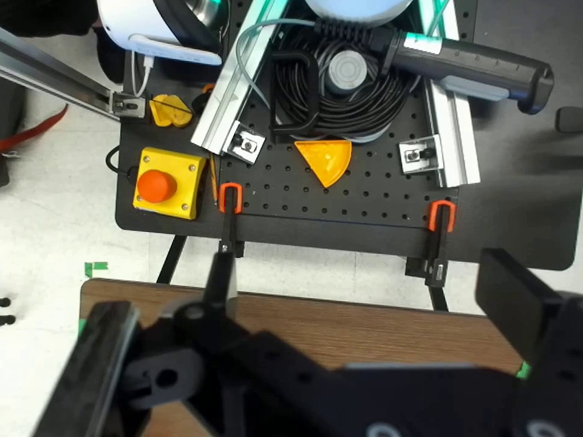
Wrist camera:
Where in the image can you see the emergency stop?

(170, 184)

